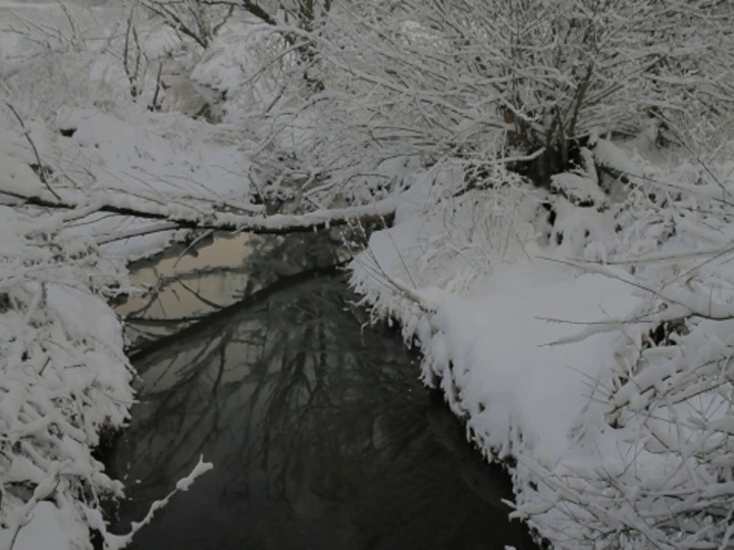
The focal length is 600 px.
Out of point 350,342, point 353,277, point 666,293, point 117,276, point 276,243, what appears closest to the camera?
point 666,293

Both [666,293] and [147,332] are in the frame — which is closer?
[666,293]

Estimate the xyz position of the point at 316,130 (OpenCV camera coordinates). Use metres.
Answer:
(-0.80, -2.30, 9.54)

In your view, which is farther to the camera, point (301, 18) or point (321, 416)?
point (301, 18)

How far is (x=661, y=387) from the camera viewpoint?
245cm

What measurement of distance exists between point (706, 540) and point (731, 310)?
977 mm

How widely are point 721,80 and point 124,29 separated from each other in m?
14.4

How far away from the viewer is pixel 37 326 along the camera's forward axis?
17.9ft

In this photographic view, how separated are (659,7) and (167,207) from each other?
6.59m

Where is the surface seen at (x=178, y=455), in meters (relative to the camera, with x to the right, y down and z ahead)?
(-1.90, 1.83, 6.09)

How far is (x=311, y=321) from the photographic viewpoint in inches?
354

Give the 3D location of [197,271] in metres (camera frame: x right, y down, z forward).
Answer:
(-3.03, -0.06, 10.74)

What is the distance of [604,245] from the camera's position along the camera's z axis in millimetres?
6623

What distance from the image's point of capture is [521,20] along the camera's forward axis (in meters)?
6.65

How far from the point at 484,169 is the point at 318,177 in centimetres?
473

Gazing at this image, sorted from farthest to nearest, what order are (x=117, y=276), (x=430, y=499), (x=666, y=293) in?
(x=117, y=276) → (x=430, y=499) → (x=666, y=293)

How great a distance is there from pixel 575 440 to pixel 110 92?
14761 mm

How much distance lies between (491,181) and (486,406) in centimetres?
372

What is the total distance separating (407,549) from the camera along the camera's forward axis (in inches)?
188

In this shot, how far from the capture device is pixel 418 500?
528 cm

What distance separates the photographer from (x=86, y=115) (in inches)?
548

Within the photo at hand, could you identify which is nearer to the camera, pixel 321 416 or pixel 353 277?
pixel 321 416

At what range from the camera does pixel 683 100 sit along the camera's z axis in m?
7.96
